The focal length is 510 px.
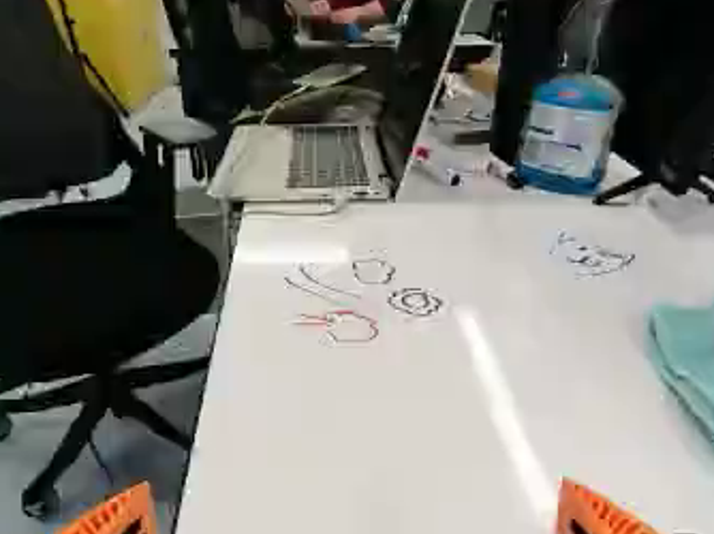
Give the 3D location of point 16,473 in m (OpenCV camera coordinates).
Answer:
(-0.849, 0.505, 1.179)

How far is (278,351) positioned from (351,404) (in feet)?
0.267

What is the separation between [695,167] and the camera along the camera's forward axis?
0.562 metres

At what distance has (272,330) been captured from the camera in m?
0.409

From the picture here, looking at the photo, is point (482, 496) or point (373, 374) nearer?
point (482, 496)

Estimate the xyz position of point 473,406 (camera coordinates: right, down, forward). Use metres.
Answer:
(0.079, 0.094, 0.331)

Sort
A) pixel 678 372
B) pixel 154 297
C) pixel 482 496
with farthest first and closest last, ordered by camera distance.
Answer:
pixel 154 297, pixel 678 372, pixel 482 496

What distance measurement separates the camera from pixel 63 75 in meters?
0.928

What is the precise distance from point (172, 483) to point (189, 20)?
1.079m

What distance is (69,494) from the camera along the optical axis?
1116 millimetres

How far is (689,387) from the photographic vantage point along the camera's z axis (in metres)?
0.335

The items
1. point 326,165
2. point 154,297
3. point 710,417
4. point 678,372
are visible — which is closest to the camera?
point 710,417

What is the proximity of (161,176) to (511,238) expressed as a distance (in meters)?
0.744

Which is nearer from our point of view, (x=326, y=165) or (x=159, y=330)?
(x=326, y=165)

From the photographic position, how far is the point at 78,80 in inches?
37.72

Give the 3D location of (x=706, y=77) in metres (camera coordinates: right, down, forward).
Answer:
(0.338, -0.177, 0.543)

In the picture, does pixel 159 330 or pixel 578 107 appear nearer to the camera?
pixel 578 107

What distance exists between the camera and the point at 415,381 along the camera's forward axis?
1.165 feet

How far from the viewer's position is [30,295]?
2.674 feet

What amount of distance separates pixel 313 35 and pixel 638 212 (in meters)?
1.571

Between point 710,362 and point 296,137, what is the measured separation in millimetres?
621

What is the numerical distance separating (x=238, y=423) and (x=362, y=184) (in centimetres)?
41.2

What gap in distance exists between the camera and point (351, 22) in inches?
80.03
